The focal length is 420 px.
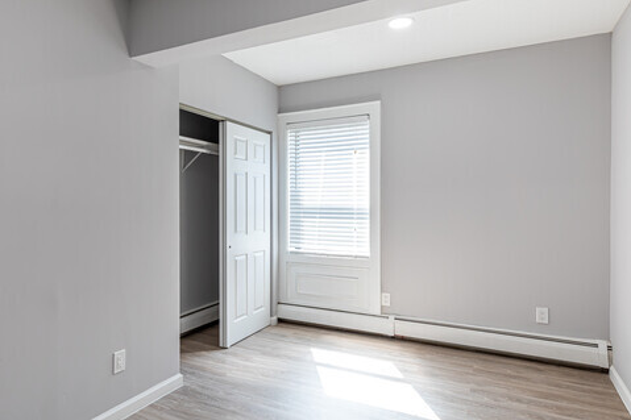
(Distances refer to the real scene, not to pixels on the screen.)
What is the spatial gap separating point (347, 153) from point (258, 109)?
0.98 m

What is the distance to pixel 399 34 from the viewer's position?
328 centimetres

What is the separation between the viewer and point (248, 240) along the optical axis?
3963 millimetres

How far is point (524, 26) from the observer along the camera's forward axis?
322 centimetres

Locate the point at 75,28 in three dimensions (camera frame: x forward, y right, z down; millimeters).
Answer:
(2135, -1275, -966)

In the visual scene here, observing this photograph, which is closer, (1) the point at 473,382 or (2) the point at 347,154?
(1) the point at 473,382

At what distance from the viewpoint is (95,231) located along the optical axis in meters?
2.24

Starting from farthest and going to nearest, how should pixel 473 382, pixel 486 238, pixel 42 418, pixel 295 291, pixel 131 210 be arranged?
pixel 295 291, pixel 486 238, pixel 473 382, pixel 131 210, pixel 42 418

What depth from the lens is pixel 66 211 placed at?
2.08 metres

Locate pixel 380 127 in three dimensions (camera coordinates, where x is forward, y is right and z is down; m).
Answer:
(4.07, 0.60, -0.79)

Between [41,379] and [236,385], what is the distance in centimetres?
129

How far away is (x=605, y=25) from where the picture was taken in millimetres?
3237

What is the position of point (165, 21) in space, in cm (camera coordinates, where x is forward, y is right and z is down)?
(234, -86, -108)

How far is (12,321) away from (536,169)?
12.2ft

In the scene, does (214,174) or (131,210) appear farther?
(214,174)

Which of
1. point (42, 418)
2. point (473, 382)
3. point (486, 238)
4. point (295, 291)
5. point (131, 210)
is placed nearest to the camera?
point (42, 418)

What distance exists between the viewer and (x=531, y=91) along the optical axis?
11.7 feet

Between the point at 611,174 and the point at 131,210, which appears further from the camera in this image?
the point at 611,174

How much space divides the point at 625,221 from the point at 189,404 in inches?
121

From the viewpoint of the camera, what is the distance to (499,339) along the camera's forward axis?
366cm

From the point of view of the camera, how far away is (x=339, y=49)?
3.53 meters

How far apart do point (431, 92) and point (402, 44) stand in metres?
0.62

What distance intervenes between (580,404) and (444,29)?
269cm
